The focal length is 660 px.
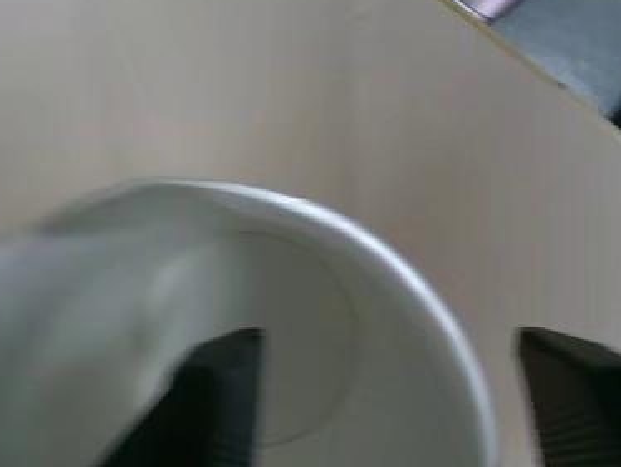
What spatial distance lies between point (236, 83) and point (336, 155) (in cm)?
3.2

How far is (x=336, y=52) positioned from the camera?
6.96 inches

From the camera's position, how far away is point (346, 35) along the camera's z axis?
0.177 m

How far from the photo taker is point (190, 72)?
0.575ft

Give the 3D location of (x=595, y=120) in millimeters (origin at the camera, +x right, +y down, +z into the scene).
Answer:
(79, -31, 182)

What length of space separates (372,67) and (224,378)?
12.3cm

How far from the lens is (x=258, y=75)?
0.176 metres

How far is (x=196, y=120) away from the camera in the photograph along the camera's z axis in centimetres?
17.6

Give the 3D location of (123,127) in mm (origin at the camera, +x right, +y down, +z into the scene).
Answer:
(-49, -28, 175)

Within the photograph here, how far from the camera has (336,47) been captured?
177 millimetres

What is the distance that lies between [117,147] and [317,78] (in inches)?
2.20

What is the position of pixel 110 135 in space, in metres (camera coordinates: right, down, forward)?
(-0.052, -0.026, 0.175)

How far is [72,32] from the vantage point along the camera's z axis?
0.173 m

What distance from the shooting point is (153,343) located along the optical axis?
0.144m

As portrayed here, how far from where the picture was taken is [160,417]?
0.070 meters
